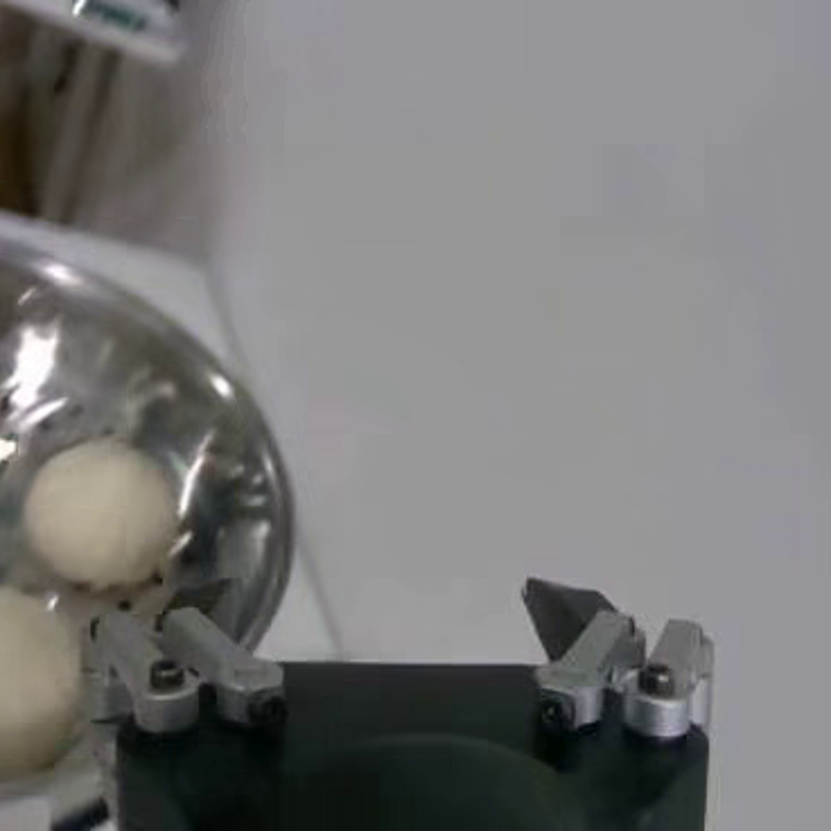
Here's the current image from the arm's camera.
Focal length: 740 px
### How wide is the baozi at <91, 511>, for grasping purposes?
Options: 7.3 centimeters | 12.2 centimeters
7.3 centimeters

### How far does the camera sit from the baozi at <91, 511>?
Options: 65.3 centimeters | 35.3 centimeters
35.3 centimeters

